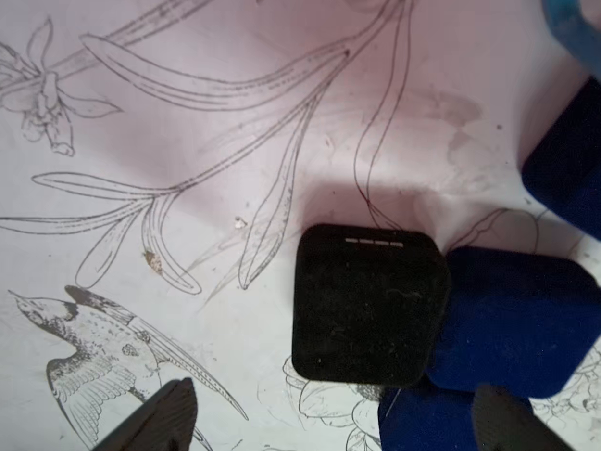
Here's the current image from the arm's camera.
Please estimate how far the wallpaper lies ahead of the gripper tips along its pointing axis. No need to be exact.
0.05 m
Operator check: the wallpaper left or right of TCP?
left
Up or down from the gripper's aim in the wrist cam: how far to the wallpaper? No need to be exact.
up by 0.07 m
